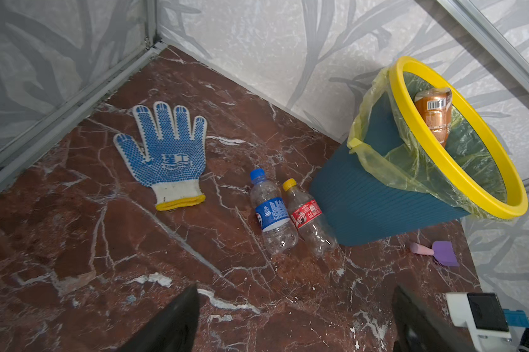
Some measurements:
### From the camera's view, does putting your hand on the left side of the blue-labelled bottle at (280, 237) and pushing move the blue-labelled bottle at (280, 237) toward the blue-dotted glove? Format: JSON
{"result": "no"}

### Suppose someone nudged the blue-dotted glove farther from the gripper. In the camera's view, would it shift left or right? Format: JSON
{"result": "left"}

